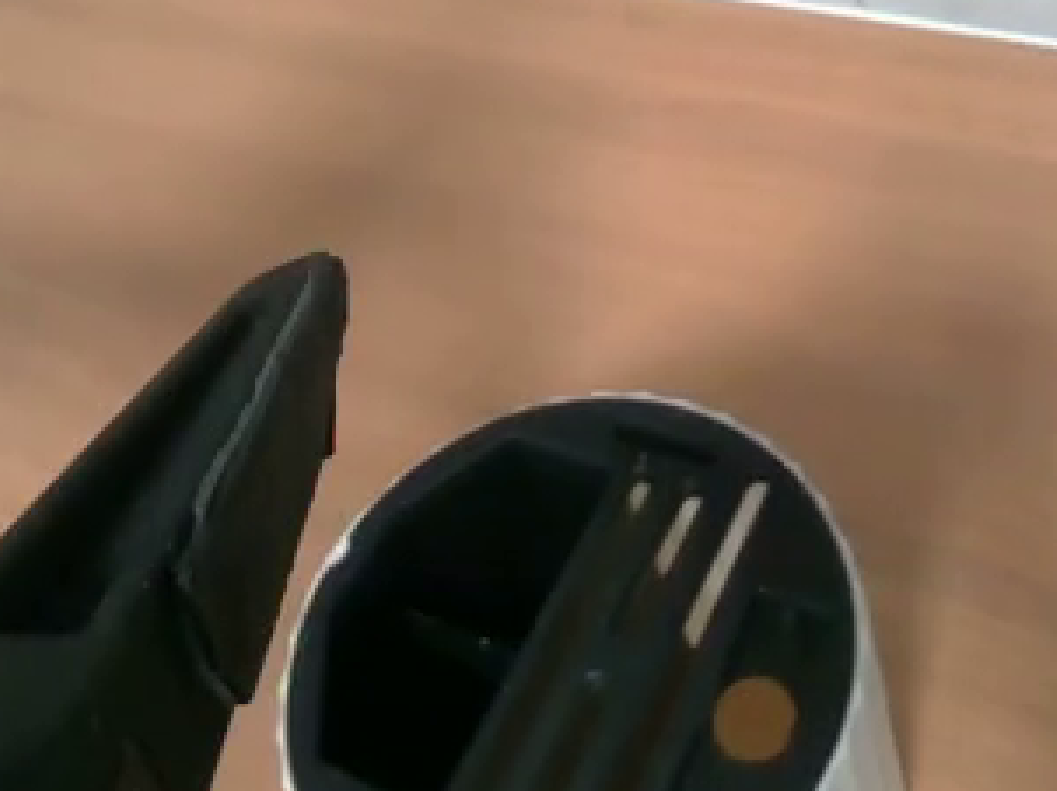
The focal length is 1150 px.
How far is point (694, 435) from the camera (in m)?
0.32
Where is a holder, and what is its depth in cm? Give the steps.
Location: (582, 712)
Edge pixels: (292, 665), (859, 665)
Size in pixels = 859 − 292 = 567 px
Actual size ≈ 14.2 cm
Distance = focal length × actual size / size in pixels = 1150 × 14.2 / 567 = 28.8 cm
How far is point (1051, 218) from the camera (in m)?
0.61
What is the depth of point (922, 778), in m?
0.45
